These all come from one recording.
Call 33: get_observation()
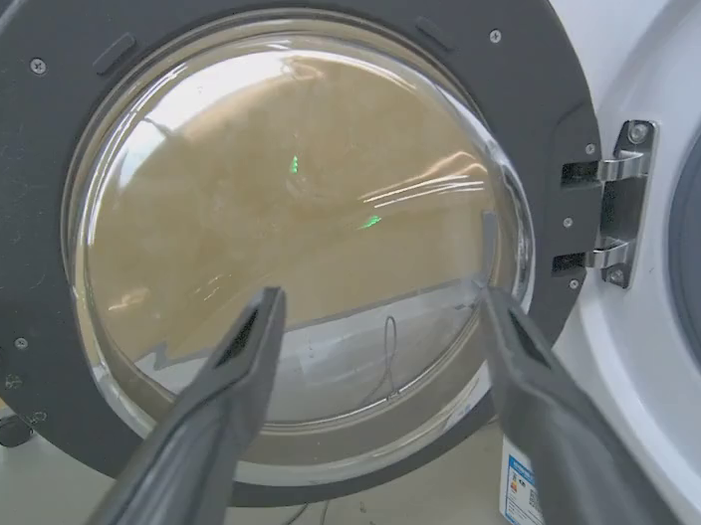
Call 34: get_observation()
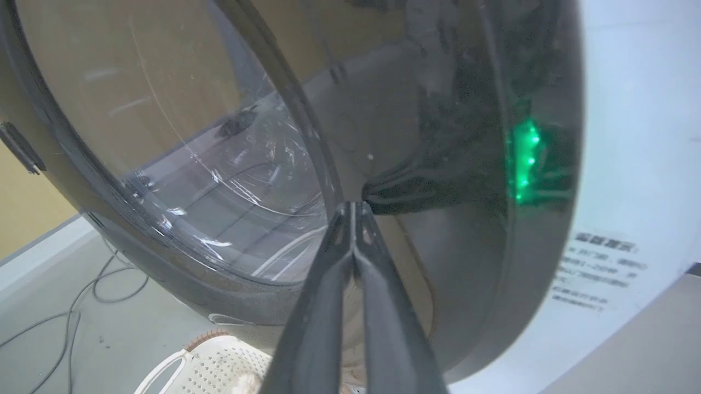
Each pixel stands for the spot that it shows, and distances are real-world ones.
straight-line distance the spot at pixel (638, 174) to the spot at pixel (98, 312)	96.9 cm
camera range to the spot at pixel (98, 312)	64.5 cm
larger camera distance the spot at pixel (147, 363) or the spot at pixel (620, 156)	the spot at pixel (147, 363)
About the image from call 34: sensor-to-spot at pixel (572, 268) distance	12.0 cm
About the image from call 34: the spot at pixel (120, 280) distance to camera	71.6 cm
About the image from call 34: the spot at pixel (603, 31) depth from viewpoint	7.0 cm
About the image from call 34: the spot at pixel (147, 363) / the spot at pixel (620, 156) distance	78.9 cm
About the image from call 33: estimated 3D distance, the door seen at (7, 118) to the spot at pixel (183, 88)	9.8 cm
